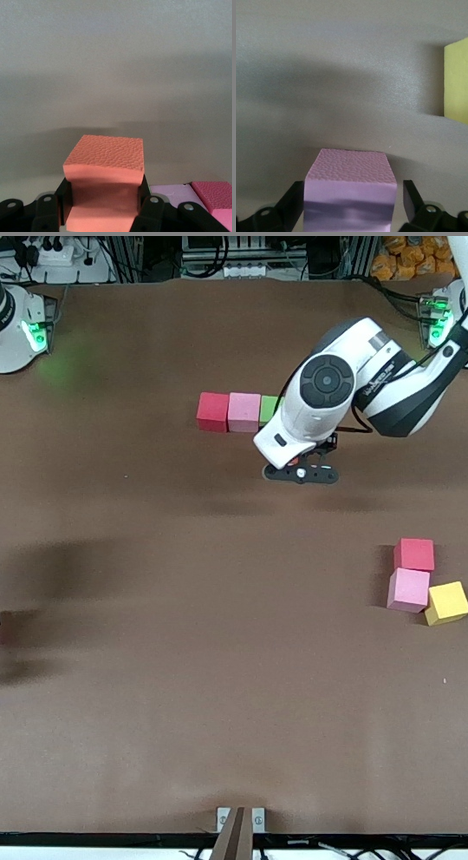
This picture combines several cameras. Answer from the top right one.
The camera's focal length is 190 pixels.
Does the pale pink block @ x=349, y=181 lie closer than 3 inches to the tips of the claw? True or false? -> True
